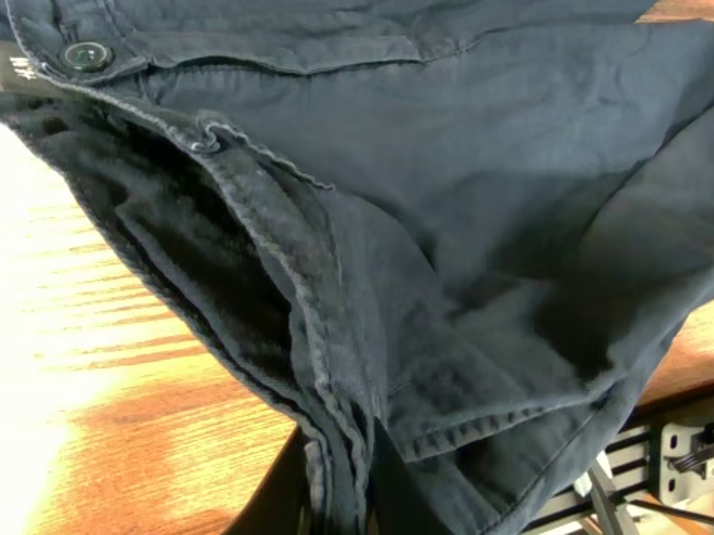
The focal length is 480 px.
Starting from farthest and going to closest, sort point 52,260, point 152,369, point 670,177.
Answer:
point 670,177, point 152,369, point 52,260

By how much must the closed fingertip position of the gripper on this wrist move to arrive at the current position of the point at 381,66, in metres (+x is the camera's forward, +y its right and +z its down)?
(0.121, 0.014, -0.124)

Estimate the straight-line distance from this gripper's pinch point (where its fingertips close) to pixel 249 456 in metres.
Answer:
0.20

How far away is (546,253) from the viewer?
262 millimetres

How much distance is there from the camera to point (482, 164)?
0.790 ft

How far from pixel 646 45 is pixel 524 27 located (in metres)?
0.07

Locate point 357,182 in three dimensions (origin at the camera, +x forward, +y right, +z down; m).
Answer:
(0.218, 0.000, -0.039)

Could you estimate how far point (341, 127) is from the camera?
21.4 cm

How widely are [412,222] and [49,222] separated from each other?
0.17 meters

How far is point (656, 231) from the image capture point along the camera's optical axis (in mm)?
263

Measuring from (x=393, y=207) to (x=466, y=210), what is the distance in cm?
4.0

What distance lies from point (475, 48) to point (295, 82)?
88 mm

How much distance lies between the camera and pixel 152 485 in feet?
0.86

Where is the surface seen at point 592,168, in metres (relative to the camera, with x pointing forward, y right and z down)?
(0.265, 0.128, -0.054)

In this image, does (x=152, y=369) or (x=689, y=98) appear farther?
(x=689, y=98)

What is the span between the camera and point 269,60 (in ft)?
0.65

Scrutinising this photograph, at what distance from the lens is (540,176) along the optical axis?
0.25 meters

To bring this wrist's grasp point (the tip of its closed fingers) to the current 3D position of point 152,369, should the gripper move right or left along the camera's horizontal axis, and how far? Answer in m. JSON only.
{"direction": "left", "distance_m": 0.104}

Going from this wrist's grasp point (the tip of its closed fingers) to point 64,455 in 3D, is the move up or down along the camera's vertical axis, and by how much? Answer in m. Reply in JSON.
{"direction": "down", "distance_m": 0.064}

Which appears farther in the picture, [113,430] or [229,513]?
[229,513]

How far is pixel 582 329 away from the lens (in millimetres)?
251

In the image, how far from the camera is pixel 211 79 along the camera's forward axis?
0.20m

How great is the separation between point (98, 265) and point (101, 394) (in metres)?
0.07

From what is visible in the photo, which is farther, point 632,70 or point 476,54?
point 632,70

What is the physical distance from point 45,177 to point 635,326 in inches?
11.72

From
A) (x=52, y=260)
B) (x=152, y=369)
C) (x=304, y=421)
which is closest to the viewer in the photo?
(x=304, y=421)

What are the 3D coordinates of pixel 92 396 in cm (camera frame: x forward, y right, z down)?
(24.3, -13.6, 6.6)
